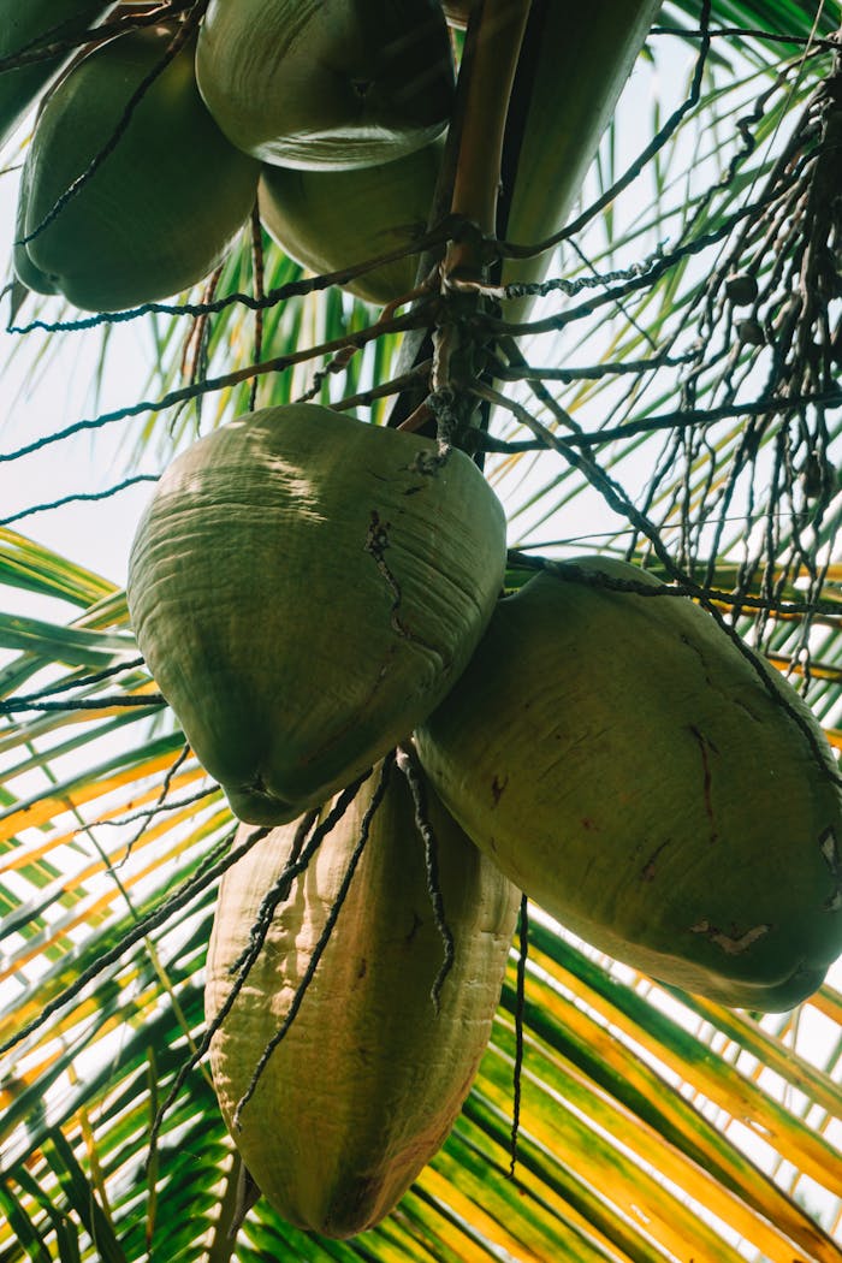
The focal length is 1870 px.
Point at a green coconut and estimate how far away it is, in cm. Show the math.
Pixel: (356, 1012)
Endpoints: (307, 1228), (402, 777)
Size in the image = √((402 - 307)² + (1228 - 777)²) = 461 px
True size ≈ 24.0 cm
Distance = focal length × true size / size in the image = 1870 × 24.0 / 461 = 97.4 cm
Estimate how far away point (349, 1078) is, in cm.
94.9
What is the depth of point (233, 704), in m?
0.798
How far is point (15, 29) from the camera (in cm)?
107.7
